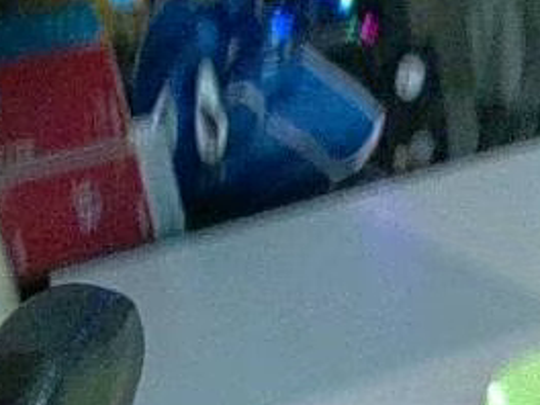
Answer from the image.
Q: Which is farther out, the point at (76, 354) or the point at (66, 219)?
[A] the point at (76, 354)
[B] the point at (66, 219)
A: B
Q: Need depth of the point at (170, 187) from the camera.
[A] 89.3 centimeters
[B] 127.2 centimeters
A: A
Q: Please verify whether the lens is less than 3.3 centimeters from the point at (35, 399).
[A] No
[B] Yes
A: A
Q: Distance of the point at (76, 354) relative to the point at (31, 240)?
[A] 232.9 centimeters
[B] 136.4 centimeters
[C] 79.9 centimeters
A: C
Q: does the point at (31, 240) sit further than 200 centimeters away from the lens
[A] No
[B] Yes
A: A
Q: Report the depth value at the point at (101, 236).
[A] 185.0 centimeters
[B] 87.1 centimeters
A: B
